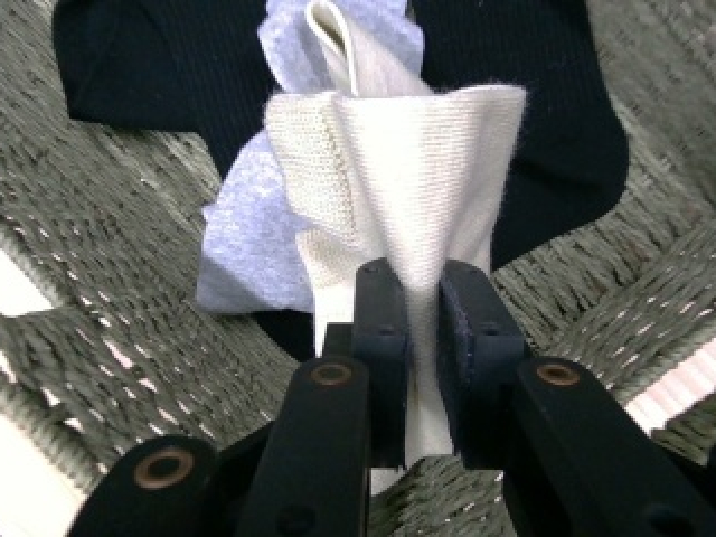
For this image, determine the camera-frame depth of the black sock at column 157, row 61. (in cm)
21.3 cm.
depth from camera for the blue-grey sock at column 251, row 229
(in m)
0.200 m.
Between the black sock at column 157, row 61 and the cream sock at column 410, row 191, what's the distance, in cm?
17.2 cm.
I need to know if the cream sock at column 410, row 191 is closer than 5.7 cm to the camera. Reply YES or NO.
NO.
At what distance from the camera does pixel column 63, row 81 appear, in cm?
21.3 cm.
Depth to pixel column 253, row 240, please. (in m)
0.201 m.
